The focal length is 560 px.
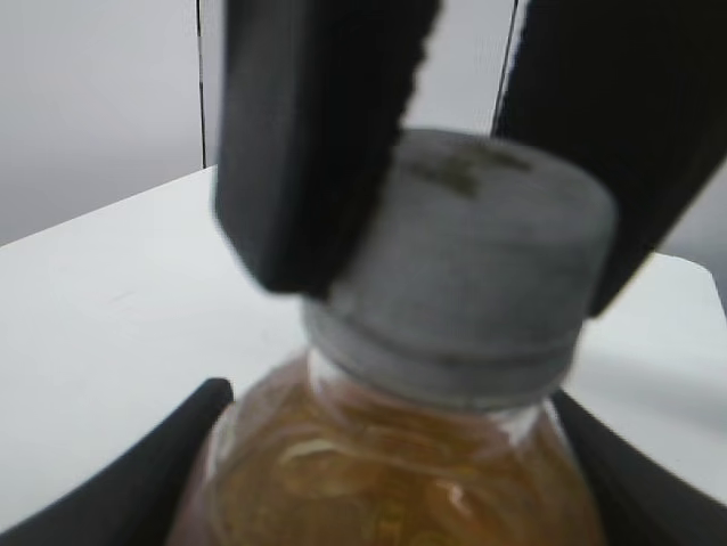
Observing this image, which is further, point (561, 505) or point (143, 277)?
point (143, 277)

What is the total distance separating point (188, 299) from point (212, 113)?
1.276ft

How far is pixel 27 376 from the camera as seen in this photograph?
305 mm

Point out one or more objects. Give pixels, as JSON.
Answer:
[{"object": "cap", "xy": [478, 262]}]

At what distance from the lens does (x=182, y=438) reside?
94mm

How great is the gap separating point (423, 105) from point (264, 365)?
0.361 meters

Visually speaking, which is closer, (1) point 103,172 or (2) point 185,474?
(2) point 185,474

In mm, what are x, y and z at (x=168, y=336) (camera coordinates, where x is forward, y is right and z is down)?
(351, -121, 40)

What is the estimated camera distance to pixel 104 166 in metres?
0.613

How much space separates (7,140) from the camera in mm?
507

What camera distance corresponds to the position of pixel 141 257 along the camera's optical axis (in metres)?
0.441

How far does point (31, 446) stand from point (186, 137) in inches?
20.21

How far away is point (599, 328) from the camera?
412 millimetres

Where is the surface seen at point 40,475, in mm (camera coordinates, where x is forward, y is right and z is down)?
(249, -141, 88)

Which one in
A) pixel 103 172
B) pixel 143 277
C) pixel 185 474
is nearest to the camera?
pixel 185 474

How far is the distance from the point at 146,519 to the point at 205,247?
40.7cm

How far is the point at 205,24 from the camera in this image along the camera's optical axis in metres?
0.655

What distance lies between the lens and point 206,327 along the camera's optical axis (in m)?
0.365
